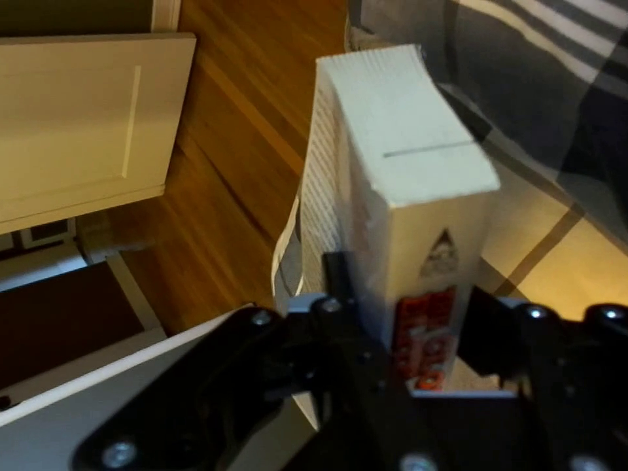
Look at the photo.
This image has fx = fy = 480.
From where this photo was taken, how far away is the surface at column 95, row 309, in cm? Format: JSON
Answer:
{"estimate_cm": 306.0}
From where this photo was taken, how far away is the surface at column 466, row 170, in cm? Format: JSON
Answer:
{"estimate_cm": 10.5}
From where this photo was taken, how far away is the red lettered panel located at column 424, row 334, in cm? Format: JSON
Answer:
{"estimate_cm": 13.2}
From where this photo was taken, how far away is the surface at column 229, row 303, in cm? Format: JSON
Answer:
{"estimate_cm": 224.4}
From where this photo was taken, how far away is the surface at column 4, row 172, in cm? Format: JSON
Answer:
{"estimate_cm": 171.5}
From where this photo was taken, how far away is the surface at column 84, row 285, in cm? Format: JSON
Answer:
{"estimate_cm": 319.5}
